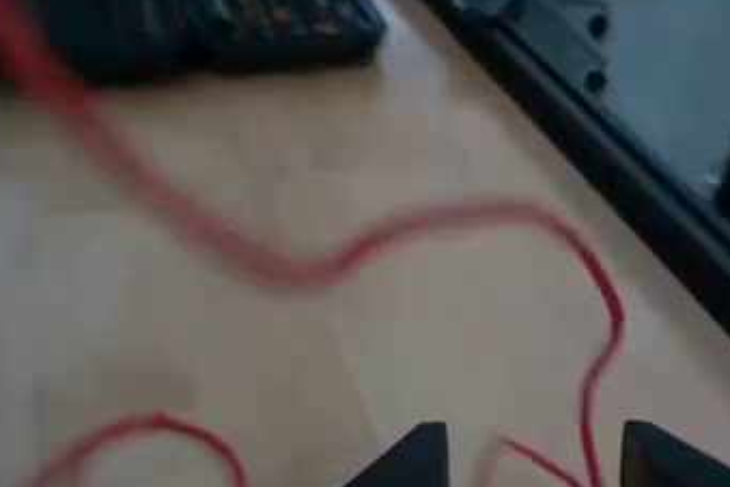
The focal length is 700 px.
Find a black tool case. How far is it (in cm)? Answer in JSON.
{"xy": [153, 9], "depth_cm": 32.9}
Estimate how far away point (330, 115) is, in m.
0.313
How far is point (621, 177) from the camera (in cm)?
28.3
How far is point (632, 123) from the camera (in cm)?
188.9
